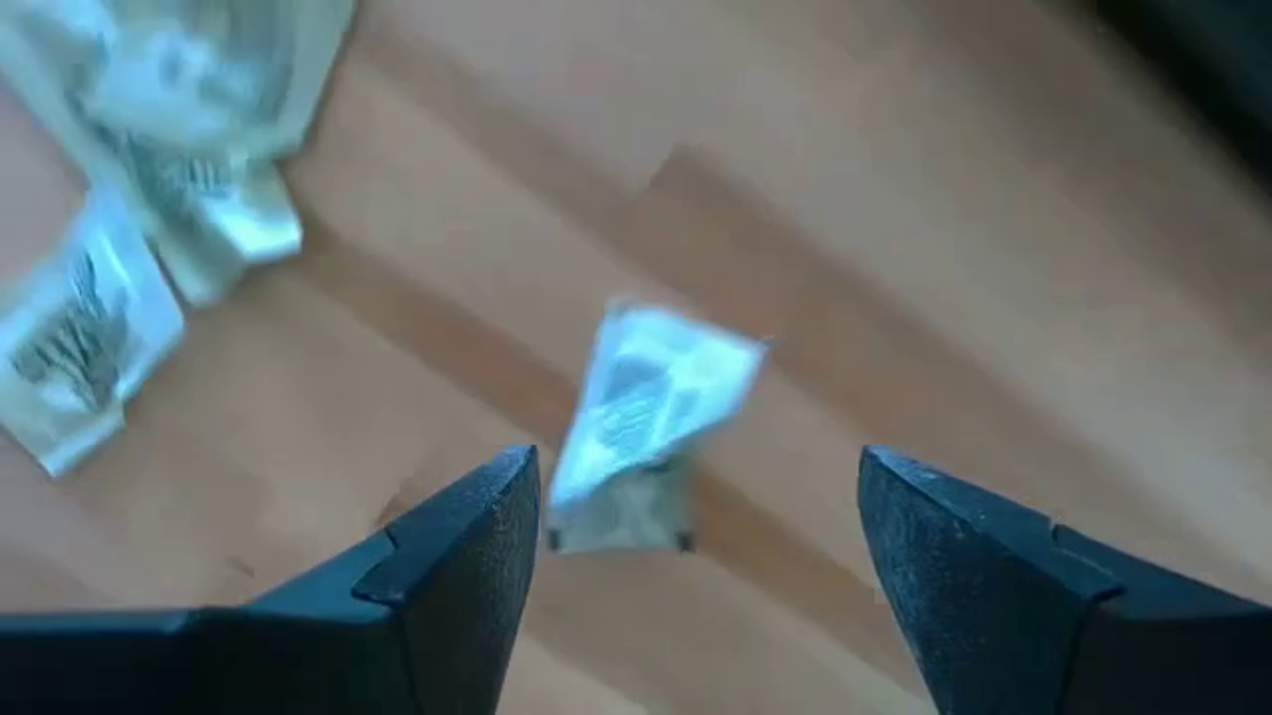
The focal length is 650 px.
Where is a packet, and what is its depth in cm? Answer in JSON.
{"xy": [672, 368], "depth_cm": 13.8}
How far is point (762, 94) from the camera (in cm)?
13.3
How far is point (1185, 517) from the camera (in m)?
0.16
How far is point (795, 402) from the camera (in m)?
0.15
